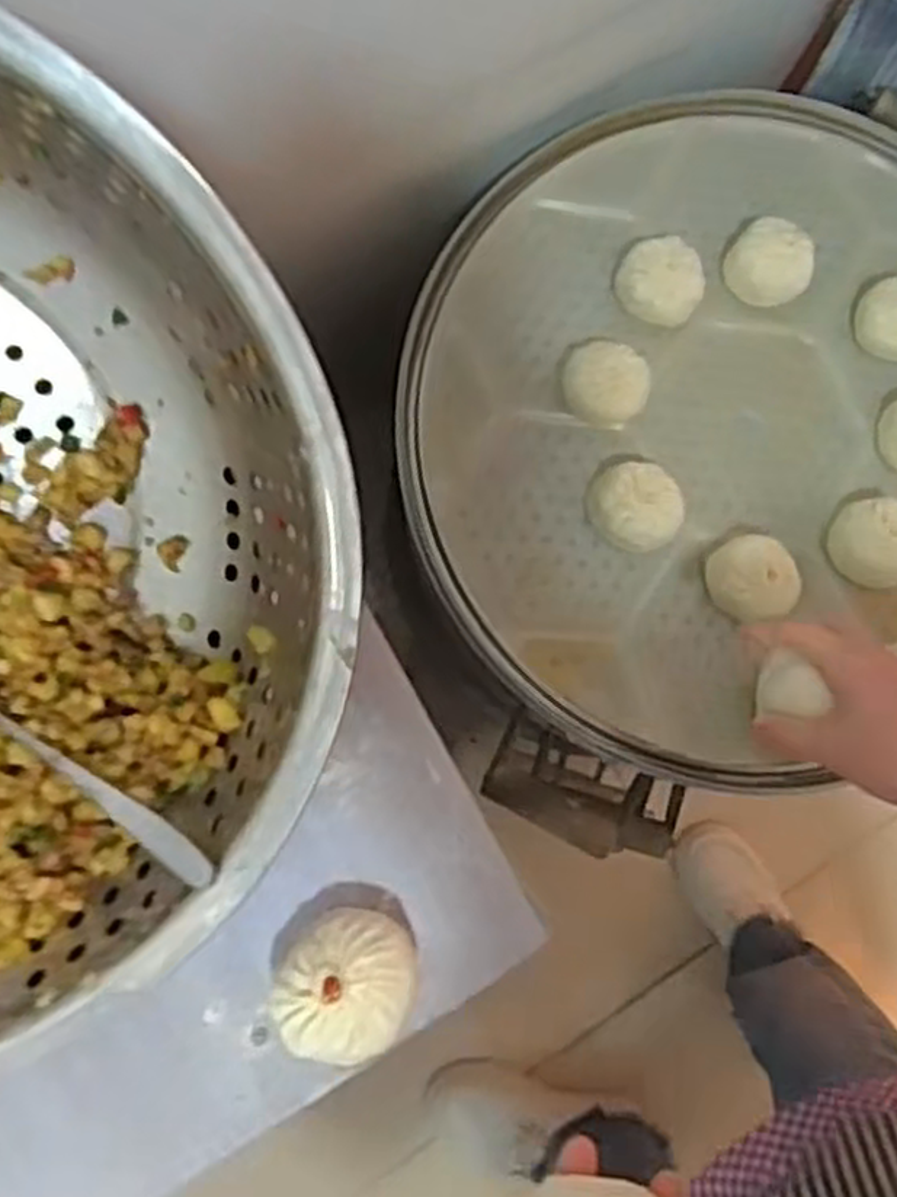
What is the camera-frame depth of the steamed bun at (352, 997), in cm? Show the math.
Edge pixels: (343, 906), (343, 1069)
Real size across the line of sight ≈ 7.5 cm
Size in the image = 1069 - 906 = 163 px
Focal length ≈ 1040 px
Distance = focal length × real size / size in the image = 1040 × 7.5 / 163 = 47.9 cm
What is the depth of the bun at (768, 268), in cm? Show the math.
Edge pixels: (721, 263), (815, 262)
Real size across the line of sight ≈ 7.2 cm
Size in the image = √((815 - 721)² + (263 - 262)²) = 94 px
Distance = focal length × real size / size in the image = 1040 × 7.2 / 94 = 79.7 cm
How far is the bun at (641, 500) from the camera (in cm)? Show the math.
Edge pixels: (585, 506), (685, 506)
Real size across the line of sight ≈ 7.4 cm
Size in the image = 685 - 585 = 100 px
Distance = focal length × real size / size in the image = 1040 × 7.4 / 100 = 77.0 cm
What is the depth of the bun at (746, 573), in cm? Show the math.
Edge pixels: (702, 578), (801, 578)
Real size across the line of sight ≈ 7.2 cm
Size in the image = 801 - 702 = 99 px
Distance = focal length × real size / size in the image = 1040 × 7.2 / 99 = 75.6 cm
